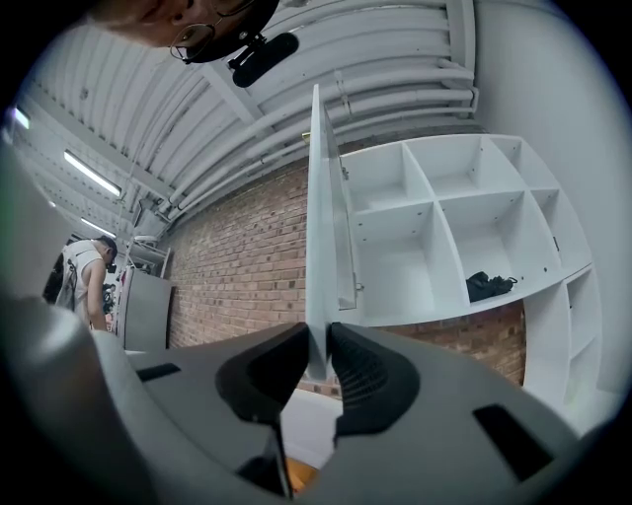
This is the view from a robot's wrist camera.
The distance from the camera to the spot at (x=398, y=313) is 49.9 centimetres.
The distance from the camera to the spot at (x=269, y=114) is 84.3 centimetres.
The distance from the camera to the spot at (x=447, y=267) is 34.4 centimetres.
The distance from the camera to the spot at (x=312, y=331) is 10.3 centimetres.
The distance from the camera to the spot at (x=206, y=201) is 177.2 centimetres.
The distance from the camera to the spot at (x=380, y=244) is 62.0 centimetres.
